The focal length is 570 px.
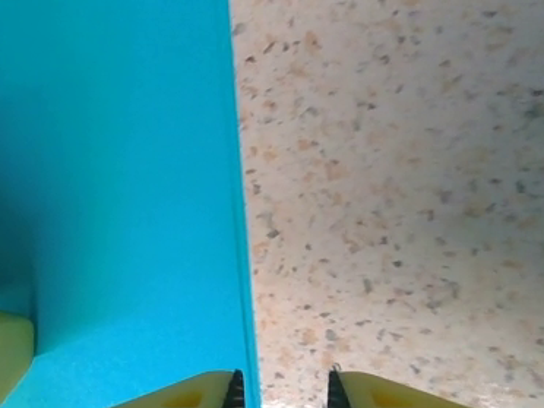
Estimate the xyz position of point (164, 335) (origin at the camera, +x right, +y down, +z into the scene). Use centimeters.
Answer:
(-3.0, 3.6, 15.9)

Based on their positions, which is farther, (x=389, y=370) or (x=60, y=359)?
(x=60, y=359)

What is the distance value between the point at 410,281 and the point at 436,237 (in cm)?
1.2

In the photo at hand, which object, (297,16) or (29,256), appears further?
(29,256)

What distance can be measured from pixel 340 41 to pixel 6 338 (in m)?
0.12

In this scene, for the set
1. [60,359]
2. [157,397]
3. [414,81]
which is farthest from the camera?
[60,359]

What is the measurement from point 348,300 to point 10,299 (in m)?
0.11

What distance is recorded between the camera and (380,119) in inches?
4.89

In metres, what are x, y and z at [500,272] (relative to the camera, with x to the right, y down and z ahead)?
(0.047, 0.014, 0.116)

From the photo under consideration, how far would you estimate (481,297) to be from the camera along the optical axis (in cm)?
11.9

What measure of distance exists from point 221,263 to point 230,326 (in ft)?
0.05

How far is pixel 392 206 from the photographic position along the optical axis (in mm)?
125

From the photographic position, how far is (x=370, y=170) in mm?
127

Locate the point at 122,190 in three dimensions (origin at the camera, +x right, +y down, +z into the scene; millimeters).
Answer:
(-41, -4, 159)

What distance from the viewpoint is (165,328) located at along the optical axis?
0.520 feet

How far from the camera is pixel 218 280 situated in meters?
0.15

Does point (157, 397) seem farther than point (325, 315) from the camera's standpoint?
No

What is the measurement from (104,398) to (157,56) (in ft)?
0.33

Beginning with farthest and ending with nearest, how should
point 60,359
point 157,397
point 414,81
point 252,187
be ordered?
point 60,359 → point 252,187 → point 414,81 → point 157,397

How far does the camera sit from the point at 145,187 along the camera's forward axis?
6.14 inches

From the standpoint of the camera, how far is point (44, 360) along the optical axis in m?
0.18

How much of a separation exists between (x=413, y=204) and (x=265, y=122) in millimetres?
40

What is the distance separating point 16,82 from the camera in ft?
0.56
